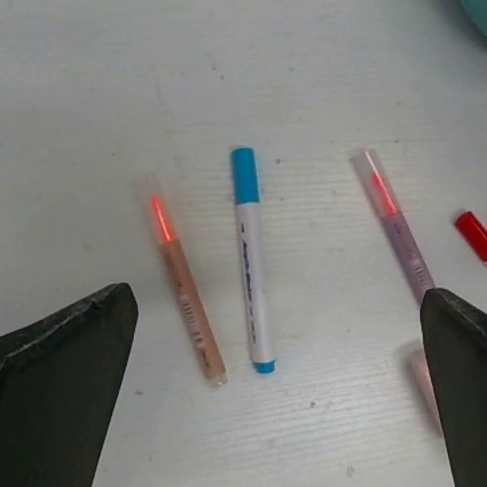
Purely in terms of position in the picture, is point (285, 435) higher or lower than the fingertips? Lower
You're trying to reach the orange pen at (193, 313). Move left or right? Left
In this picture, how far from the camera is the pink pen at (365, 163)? 0.300 metres
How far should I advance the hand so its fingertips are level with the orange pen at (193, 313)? 0.063 metres
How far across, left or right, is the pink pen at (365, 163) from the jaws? Right by 0.045 metres
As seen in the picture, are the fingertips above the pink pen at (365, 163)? No
